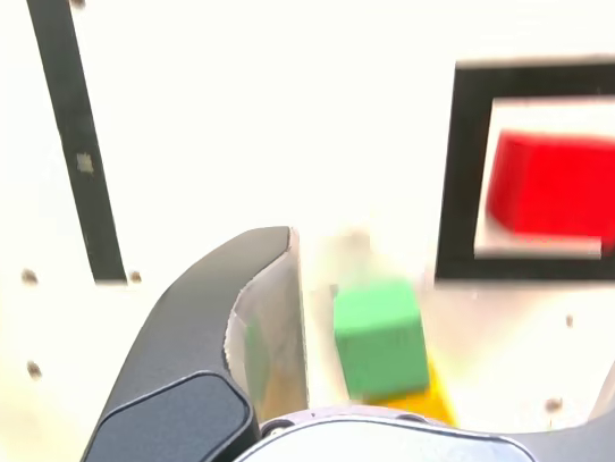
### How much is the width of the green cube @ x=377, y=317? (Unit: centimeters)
Roughly 4.0 centimeters.

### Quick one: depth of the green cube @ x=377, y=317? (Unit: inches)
Roughly 7.9 inches.

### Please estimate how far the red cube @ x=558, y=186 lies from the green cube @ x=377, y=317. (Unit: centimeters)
Roughly 9.0 centimeters.

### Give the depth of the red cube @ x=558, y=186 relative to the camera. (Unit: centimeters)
Roughly 17.2 centimeters.

